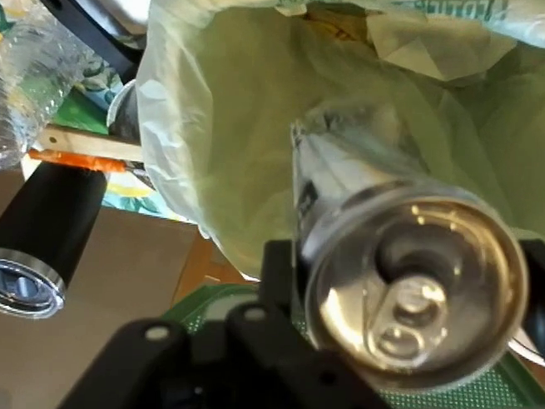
Q1. Is point [233, 42] located more distant from the camera compared to the silvery can near [417, 287]?
A1. yes

Q2. What's the distance from my viewpoint to point [228, 251] in millimetres? Reply in plain English.
A2. The depth is 385 mm.

Q3. Let me check the distance from point [233, 42] to the silvery can near [417, 287]. (Unit: millimetres) Reply in plain English.
A3. Roughly 240 mm in a straight line.

Q4. Checking: how far is point [404, 65] from my camera right now in millimetres? Reply in plain English.
A4. It's roughly 453 mm from the lens.

